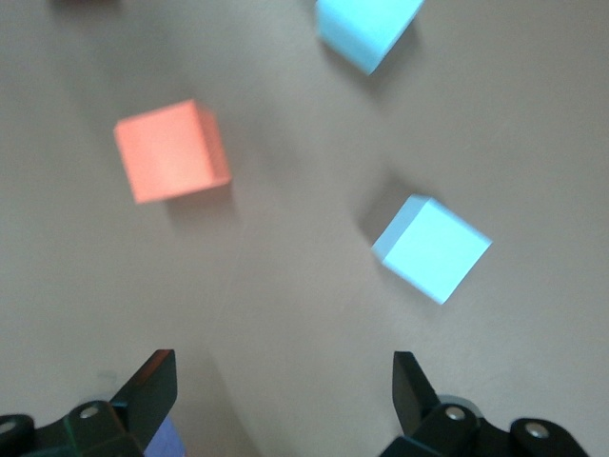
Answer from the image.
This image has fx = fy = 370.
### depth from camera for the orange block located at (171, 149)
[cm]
27.3 centimetres

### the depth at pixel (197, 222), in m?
0.344 metres

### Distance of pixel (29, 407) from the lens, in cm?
37.8 centimetres

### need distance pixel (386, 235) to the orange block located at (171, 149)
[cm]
18.8 centimetres

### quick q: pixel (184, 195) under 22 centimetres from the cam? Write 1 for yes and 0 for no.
0

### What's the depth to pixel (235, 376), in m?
0.368 metres

